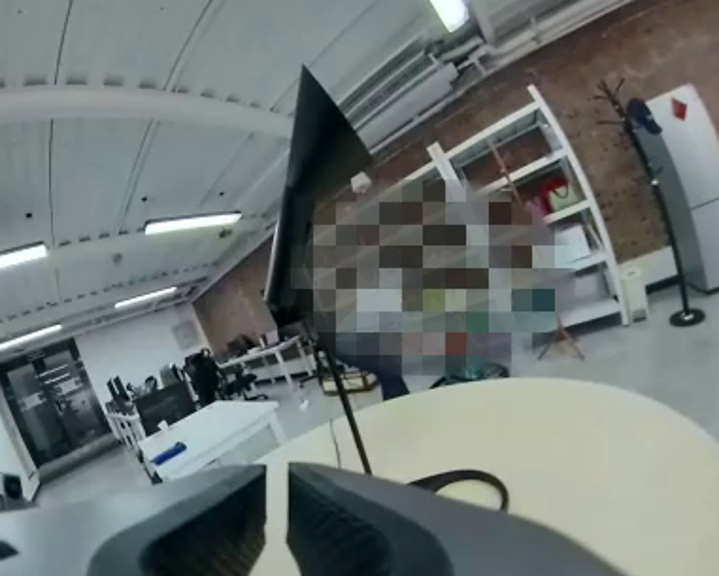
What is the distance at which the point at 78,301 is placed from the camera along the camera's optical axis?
3.150m

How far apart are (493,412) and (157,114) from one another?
2.296 meters

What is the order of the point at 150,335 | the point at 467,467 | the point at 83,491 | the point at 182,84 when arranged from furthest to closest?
the point at 150,335 > the point at 83,491 > the point at 182,84 > the point at 467,467

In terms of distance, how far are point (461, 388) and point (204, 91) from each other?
2415 millimetres

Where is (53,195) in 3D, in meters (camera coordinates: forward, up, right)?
(1.466, 0.901, -2.436)

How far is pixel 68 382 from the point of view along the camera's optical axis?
3.045 m

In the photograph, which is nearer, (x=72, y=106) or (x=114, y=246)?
(x=72, y=106)

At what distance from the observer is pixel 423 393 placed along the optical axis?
0.844 metres

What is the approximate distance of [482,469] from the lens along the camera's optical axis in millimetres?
429

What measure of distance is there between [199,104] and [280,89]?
0.741 metres

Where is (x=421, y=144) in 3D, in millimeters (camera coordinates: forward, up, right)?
(3180, 1615, 746)

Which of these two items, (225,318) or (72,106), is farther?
(225,318)

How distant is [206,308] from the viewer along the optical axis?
4.757 meters

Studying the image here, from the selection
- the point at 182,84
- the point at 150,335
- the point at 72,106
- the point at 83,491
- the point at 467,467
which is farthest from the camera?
the point at 150,335

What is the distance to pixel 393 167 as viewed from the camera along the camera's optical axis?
340.0cm

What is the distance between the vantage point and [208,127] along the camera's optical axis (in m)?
2.071

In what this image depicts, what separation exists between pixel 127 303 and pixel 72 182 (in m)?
2.980

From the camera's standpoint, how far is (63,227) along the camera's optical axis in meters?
1.827

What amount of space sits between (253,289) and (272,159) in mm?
2194

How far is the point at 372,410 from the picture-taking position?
84.7 centimetres

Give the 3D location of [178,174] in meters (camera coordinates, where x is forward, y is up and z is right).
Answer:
(2.395, 1.208, -1.738)

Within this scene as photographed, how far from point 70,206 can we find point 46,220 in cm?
28.5
